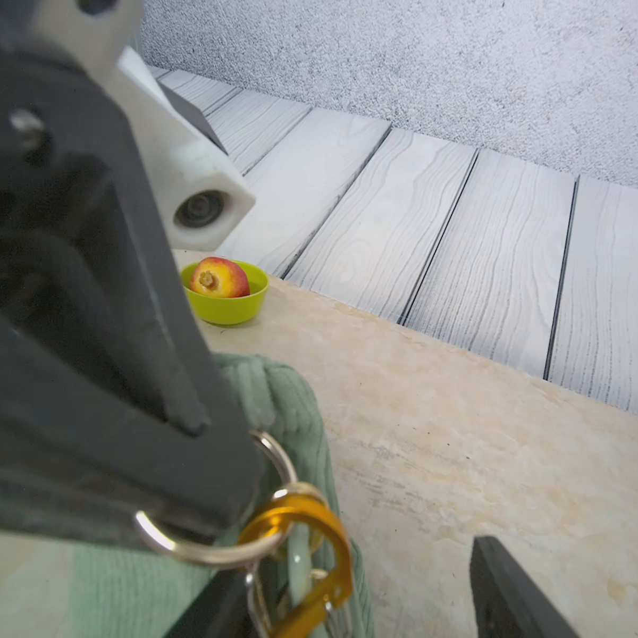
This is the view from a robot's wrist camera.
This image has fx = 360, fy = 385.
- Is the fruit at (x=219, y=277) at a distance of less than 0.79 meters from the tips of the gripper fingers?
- yes
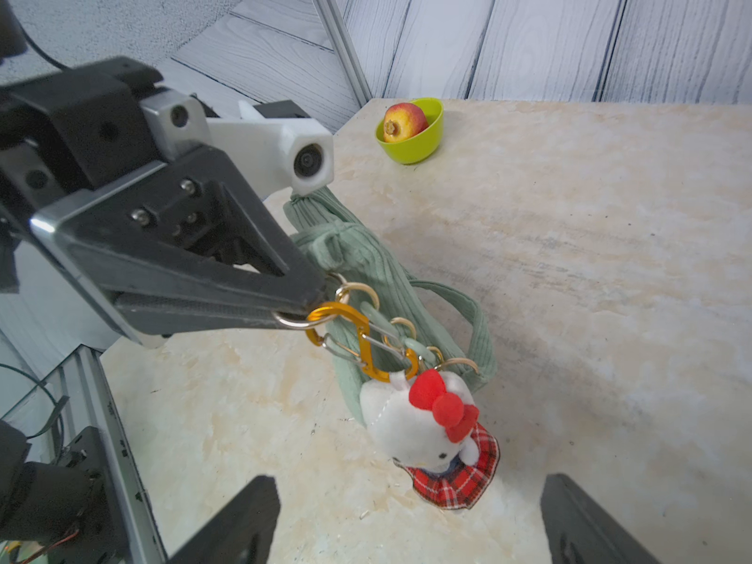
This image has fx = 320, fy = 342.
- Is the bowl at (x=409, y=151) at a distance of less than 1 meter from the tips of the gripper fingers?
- yes
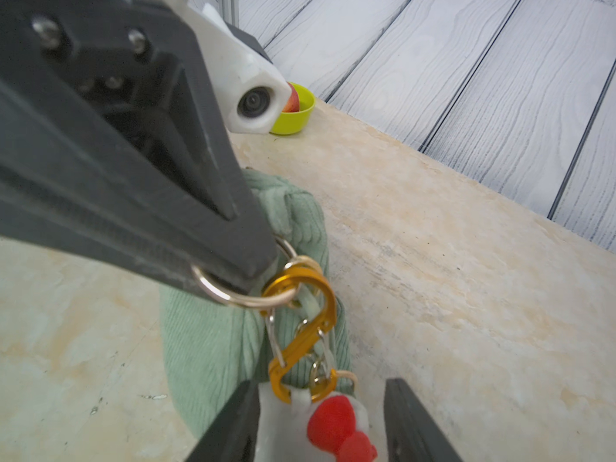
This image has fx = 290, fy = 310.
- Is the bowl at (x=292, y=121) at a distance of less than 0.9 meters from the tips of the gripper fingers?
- yes
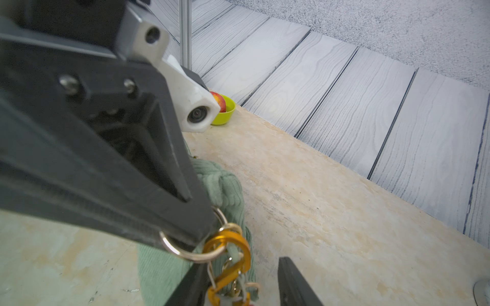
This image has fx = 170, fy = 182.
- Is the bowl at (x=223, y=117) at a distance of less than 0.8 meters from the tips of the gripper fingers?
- yes
